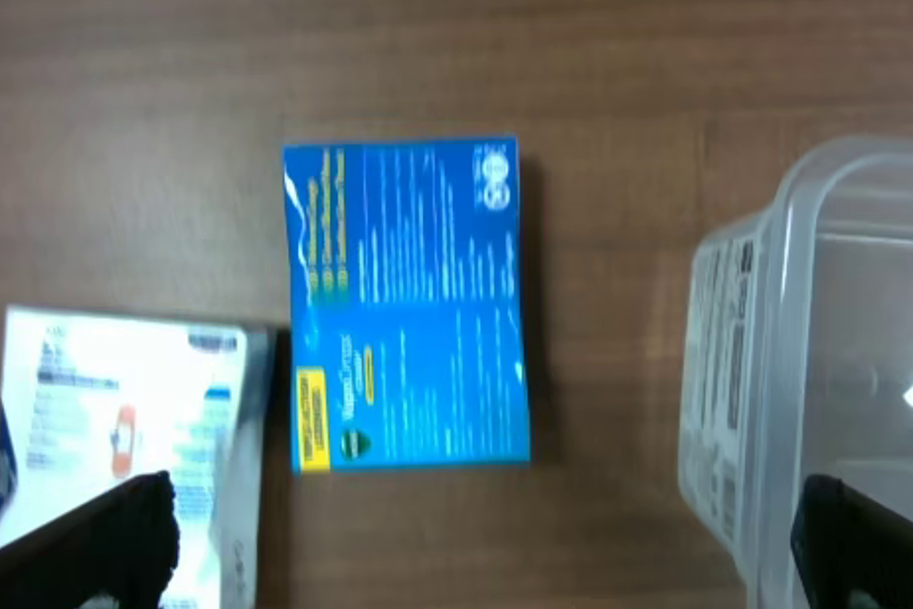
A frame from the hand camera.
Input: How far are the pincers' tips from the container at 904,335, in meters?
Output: 0.224 meters.
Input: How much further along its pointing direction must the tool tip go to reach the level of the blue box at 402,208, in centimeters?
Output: 13.5 centimeters.
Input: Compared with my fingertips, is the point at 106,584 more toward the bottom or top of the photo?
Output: Bottom.
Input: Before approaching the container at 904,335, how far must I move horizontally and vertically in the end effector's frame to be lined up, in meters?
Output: 0.162 meters right, then 0.056 meters down.
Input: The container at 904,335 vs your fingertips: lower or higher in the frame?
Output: Higher.
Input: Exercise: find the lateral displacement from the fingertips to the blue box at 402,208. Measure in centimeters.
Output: 2.9 centimeters left.
